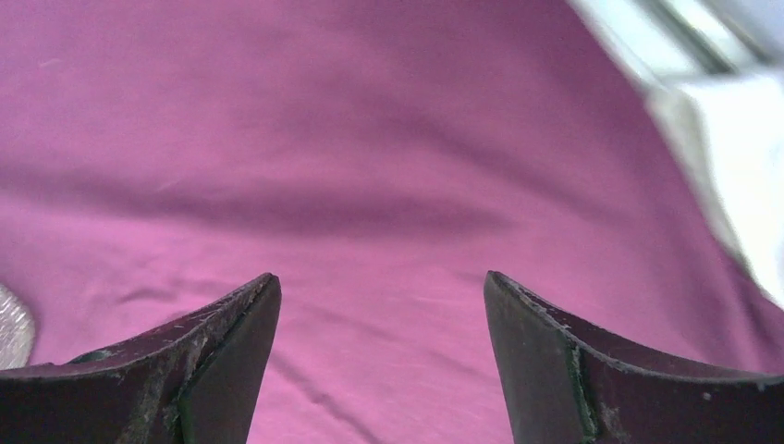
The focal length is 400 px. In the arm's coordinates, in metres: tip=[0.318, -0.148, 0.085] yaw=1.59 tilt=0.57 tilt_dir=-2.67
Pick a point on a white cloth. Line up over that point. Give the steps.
White cloth: pixel (716, 113)
Spot straight below the gripper: (418, 220)
Offset right in the picture ≈ 0.120 m
Offset up in the picture ≈ 0.059 m
Picture right, in the arm's axes = (cos(yaw), sin(yaw)) = (cos(1.59), sin(1.59)) = (-0.019, 1.000)
Picture up, in the arm's axes = (-sin(yaw), cos(yaw)) = (-1.000, -0.019)
Move = offset right × picture right + offset up × picture up = 0.120 × (-0.019, 1.000) + 0.059 × (-1.000, -0.019) = (-0.061, 0.119) m
New position = tip + move = (0.318, -0.148) + (-0.061, 0.119) = (0.257, -0.029) m
Distance to move = √((-0.061)² + 0.119²) = 0.134 m
Lined up to begin with (within 0.02 m)? 0.134 ≥ 0.02, so no
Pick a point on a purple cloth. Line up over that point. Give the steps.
Purple cloth: pixel (371, 148)
Spot straight below the gripper: (418, 220)
Offset right in the picture ≈ -0.025 m
Offset up in the picture ≈ 0.036 m
Picture right, in the arm's axes = (cos(yaw), sin(yaw)) = (cos(1.59), sin(1.59)) = (-0.019, 1.000)
Picture up, in the arm's axes = (-sin(yaw), cos(yaw)) = (-1.000, -0.019)
Move = offset right × picture right + offset up × picture up = -0.025 × (-0.019, 1.000) + 0.036 × (-1.000, -0.019) = (-0.036, -0.026) m
New position = tip + move = (0.318, -0.148) + (-0.036, -0.026) = (0.282, -0.174) m
Distance to move = √((-0.036)² + (-0.026)²) = 0.044 m
Lined up to begin with (within 0.02 m)? 0.044 ≥ 0.02, so no
